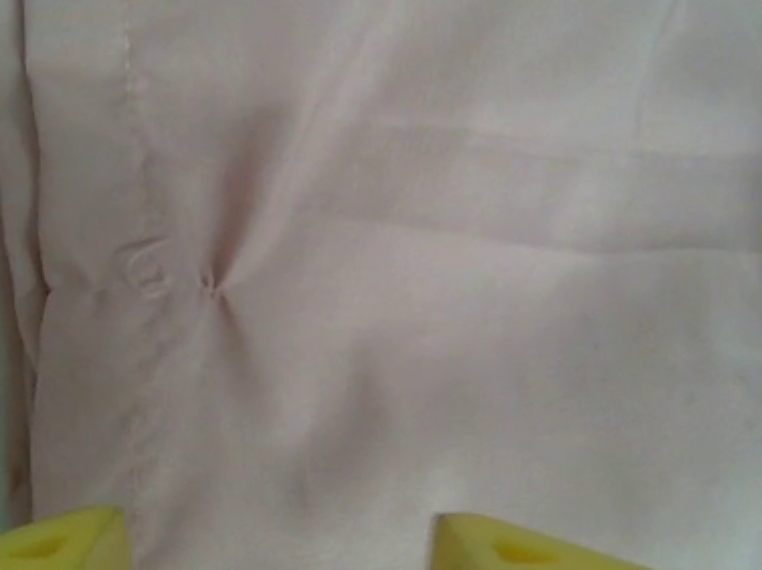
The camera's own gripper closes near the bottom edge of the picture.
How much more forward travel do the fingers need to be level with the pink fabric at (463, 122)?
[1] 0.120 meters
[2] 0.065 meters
1
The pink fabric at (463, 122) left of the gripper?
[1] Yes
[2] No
2
